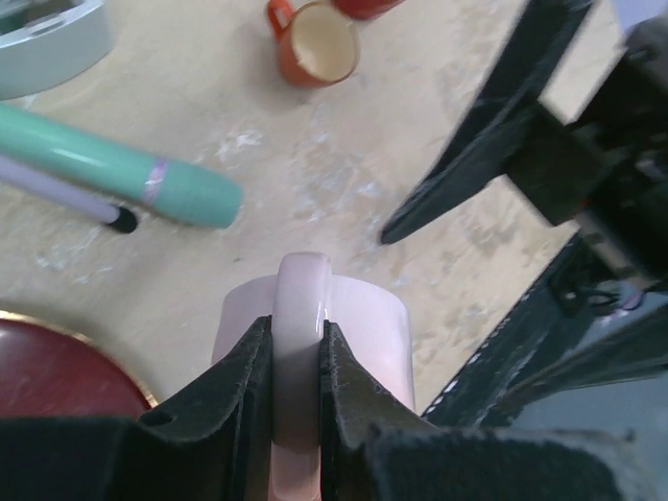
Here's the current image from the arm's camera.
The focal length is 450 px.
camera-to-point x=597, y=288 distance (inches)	24.8
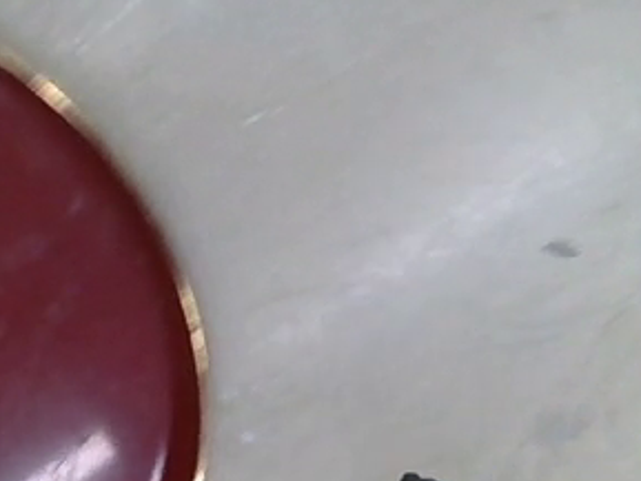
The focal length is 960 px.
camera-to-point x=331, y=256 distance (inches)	14.8
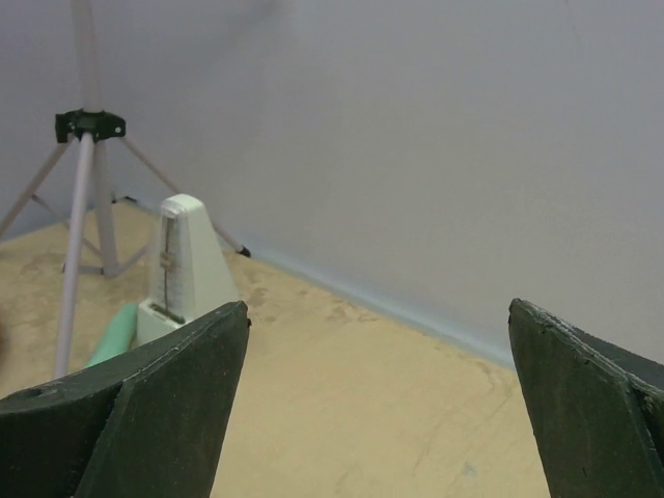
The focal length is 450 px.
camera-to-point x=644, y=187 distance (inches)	17.6
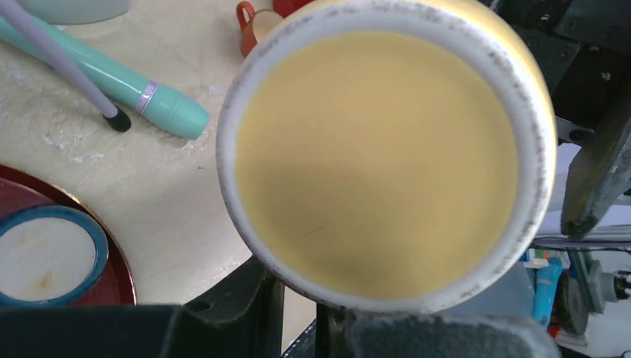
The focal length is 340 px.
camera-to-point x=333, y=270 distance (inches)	2.8
